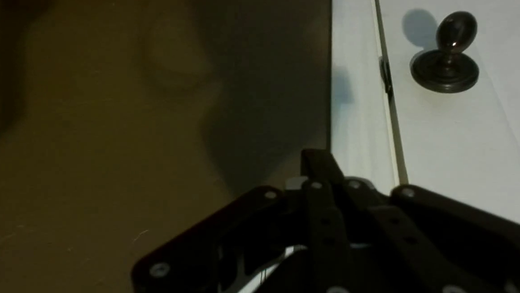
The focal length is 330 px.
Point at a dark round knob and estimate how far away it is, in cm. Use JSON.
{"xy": [445, 71], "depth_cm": 35.6}
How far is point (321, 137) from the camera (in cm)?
34.2
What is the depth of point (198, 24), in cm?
51.9
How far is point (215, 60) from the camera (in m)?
0.458
